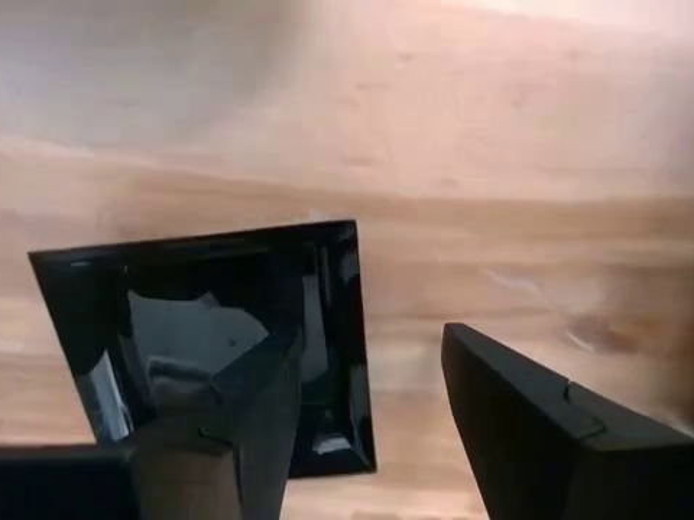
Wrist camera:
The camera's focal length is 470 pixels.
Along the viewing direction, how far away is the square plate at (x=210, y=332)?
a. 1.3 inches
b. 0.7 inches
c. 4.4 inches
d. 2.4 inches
c.
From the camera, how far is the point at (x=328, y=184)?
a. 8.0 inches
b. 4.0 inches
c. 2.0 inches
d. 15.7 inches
b.
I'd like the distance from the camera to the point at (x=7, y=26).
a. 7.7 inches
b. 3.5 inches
b.
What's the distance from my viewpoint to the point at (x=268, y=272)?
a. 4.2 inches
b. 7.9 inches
a.
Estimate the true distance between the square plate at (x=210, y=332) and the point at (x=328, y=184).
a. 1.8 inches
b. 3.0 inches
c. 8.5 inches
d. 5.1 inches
a.
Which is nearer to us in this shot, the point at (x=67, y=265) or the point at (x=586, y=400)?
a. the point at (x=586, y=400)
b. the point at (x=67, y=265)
a.
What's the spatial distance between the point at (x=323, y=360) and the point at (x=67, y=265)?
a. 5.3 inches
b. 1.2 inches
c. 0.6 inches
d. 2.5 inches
d.
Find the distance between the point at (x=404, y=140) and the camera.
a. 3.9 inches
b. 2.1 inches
a.
